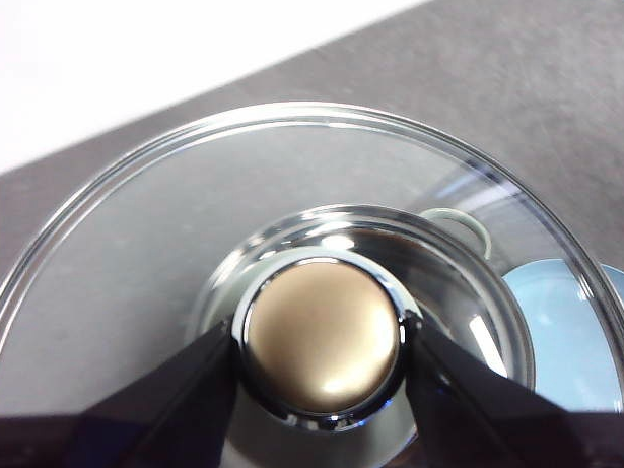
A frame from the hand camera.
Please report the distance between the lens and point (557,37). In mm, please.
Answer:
785 mm.
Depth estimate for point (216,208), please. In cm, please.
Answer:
50.9 cm.
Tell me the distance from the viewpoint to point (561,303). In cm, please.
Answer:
47.7 cm.
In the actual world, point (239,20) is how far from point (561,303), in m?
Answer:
0.588 m.
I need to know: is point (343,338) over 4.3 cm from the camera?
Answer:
Yep.
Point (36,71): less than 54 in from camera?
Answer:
Yep.
